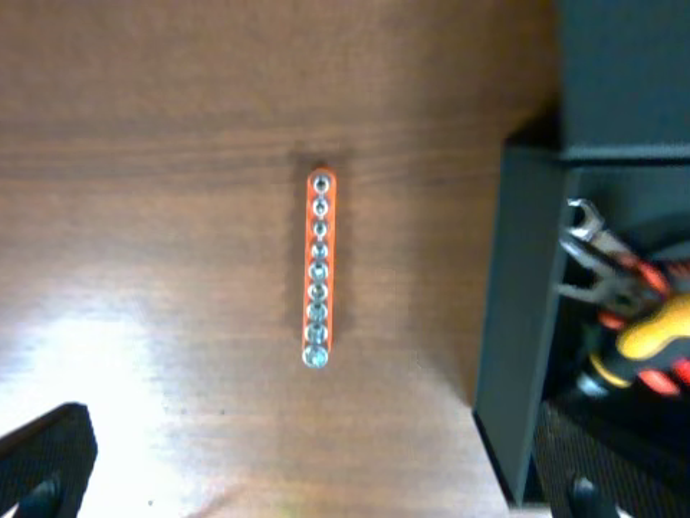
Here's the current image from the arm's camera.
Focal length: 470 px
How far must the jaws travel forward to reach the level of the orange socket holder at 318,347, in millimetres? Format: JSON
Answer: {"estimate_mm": 165}
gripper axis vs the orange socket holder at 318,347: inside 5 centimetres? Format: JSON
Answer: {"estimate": false}
